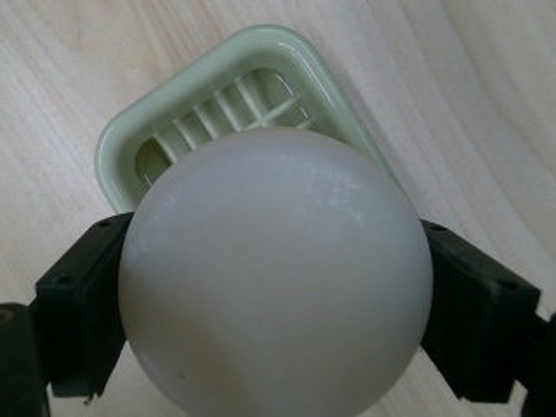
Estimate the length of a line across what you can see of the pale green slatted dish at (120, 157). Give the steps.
Physical size ≈ 8.0 cm
Opposite edges: (105, 129), (349, 100)
Size in the image = √((349 - 105)² + (129 - 100)²) = 246 px
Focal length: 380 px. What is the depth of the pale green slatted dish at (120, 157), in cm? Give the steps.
Depth = focal length · physical size / size in the image = 380 · 8.0 / 246 = 12.4 cm
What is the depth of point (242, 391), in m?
0.075
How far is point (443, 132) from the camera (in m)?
0.145
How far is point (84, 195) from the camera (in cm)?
16.1
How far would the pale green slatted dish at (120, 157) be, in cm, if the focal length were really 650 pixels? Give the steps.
Depth = focal length · physical size / size in the image = 650 · 8.0 / 246 = 21.1 cm
